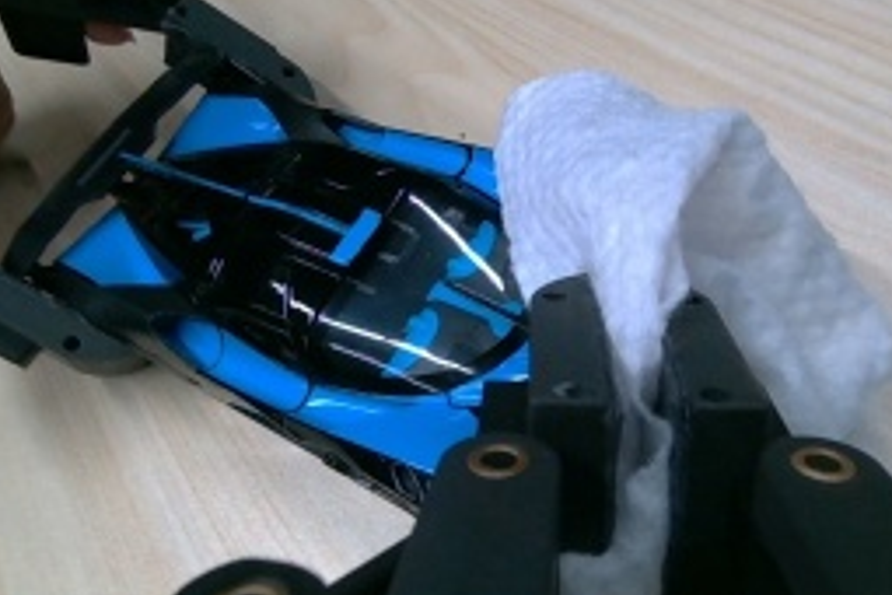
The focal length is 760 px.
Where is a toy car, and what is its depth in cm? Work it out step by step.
Location: (295, 257)
Endpoints: (238, 404), (400, 134)
Size in the image = sqrt((400 - 238)^2 + (404 - 134)^2) = 315 px
Actual size ≈ 6.1 cm
Depth = focal length * actual size / size in the image = 760 * 6.1 / 315 = 14.7 cm
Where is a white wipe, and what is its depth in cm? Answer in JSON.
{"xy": [655, 204], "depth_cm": 9.3}
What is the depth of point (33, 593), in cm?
14.7
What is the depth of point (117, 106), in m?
0.238
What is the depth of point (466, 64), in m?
0.195
